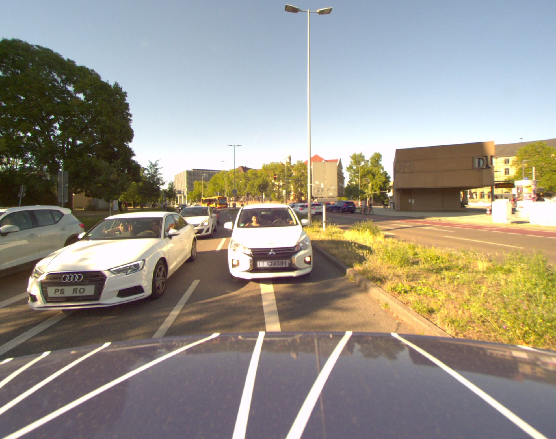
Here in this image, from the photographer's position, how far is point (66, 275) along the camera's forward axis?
340 centimetres

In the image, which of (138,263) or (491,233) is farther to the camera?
(491,233)

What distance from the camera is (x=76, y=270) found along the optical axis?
3.52 meters

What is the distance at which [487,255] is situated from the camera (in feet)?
26.8

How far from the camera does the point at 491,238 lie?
1123 cm

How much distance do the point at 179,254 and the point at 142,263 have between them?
1.59 meters

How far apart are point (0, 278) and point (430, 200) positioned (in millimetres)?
37825

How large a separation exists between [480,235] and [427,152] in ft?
69.2

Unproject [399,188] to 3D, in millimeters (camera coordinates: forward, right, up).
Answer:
(31415, 14367, 3811)

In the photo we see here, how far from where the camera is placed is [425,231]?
13664mm

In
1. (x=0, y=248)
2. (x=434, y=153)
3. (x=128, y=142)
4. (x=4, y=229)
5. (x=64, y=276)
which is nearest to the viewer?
(x=64, y=276)

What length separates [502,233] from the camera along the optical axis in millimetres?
12778

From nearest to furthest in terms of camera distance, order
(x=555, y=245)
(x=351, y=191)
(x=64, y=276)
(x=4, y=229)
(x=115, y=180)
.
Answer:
(x=64, y=276), (x=4, y=229), (x=555, y=245), (x=115, y=180), (x=351, y=191)

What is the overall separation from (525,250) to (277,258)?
894 cm

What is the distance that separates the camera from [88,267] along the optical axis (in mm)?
3584

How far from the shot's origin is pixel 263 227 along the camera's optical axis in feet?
24.6

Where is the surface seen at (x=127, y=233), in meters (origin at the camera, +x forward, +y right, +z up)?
(4.87, -2.96, -0.27)

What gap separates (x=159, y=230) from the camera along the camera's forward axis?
16.3 feet

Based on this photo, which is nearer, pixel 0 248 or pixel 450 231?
pixel 0 248

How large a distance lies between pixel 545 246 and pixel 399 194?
26471 mm

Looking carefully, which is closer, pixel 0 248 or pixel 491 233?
pixel 0 248

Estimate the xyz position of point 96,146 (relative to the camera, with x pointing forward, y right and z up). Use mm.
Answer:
(26261, -19701, 7926)

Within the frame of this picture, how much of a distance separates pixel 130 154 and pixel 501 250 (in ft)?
115
